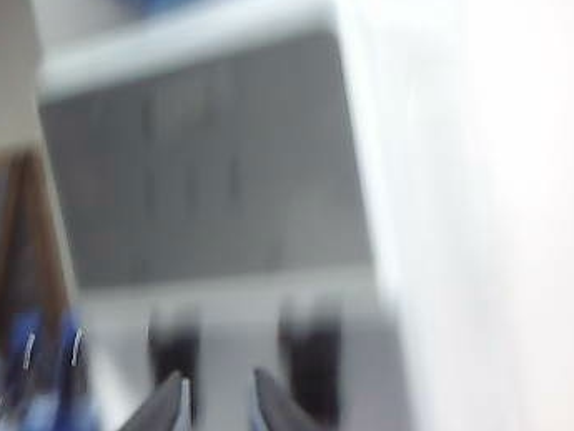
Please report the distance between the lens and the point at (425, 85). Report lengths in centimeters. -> 51.4 centimeters
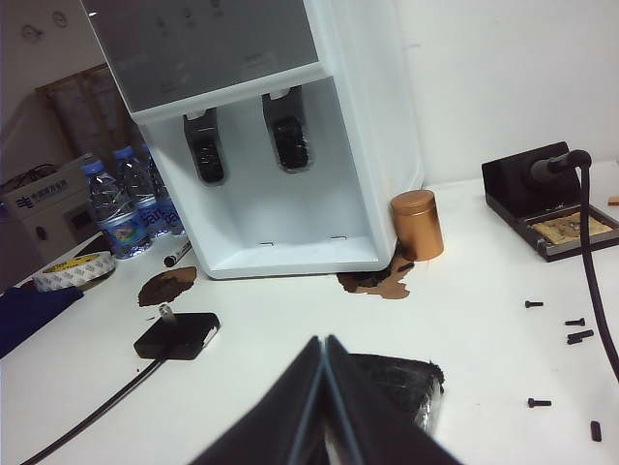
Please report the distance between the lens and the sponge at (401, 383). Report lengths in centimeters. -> 28.5 centimeters
